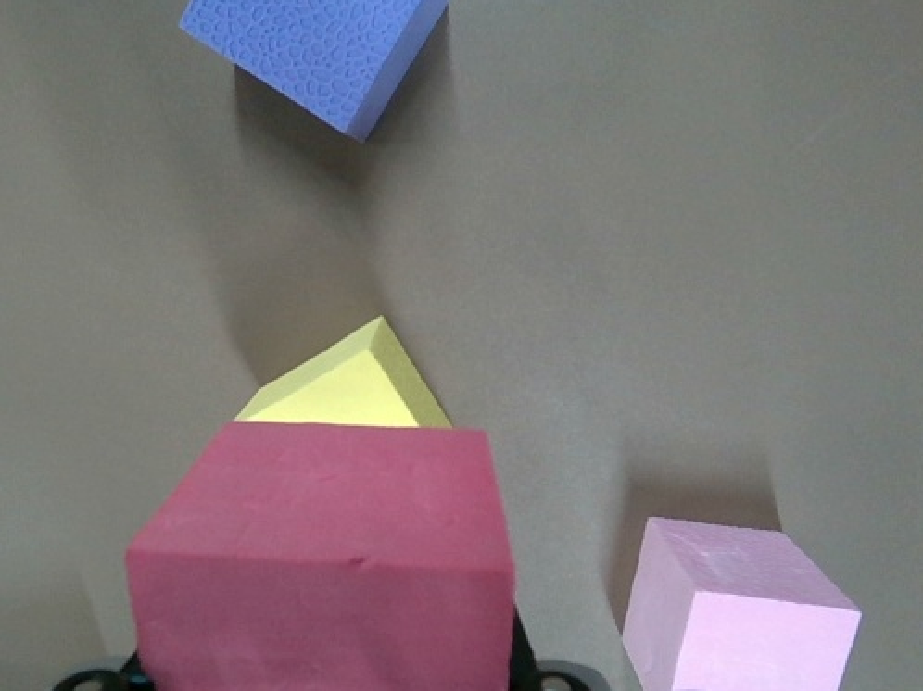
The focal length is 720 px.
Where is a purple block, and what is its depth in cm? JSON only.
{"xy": [738, 617], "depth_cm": 25.7}
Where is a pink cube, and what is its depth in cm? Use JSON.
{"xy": [321, 578], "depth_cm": 11.1}
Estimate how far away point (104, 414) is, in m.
0.316
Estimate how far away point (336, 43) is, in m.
0.215
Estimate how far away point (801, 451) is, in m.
0.300
